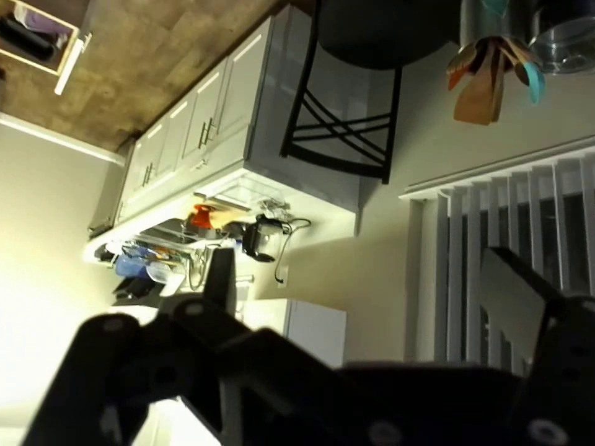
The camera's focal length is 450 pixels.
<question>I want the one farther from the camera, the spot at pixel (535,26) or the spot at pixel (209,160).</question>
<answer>The spot at pixel (209,160), by depth.</answer>
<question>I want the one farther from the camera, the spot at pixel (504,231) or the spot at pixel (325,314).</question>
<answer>The spot at pixel (325,314), by depth.</answer>
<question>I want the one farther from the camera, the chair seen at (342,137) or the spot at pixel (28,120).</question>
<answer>The spot at pixel (28,120), by depth.</answer>
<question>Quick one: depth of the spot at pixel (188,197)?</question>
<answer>It's about 230 centimetres away.</answer>
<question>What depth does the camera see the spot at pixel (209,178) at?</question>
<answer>The spot at pixel (209,178) sits about 212 centimetres away.</answer>
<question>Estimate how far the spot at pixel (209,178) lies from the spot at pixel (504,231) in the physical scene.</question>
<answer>126 centimetres</answer>
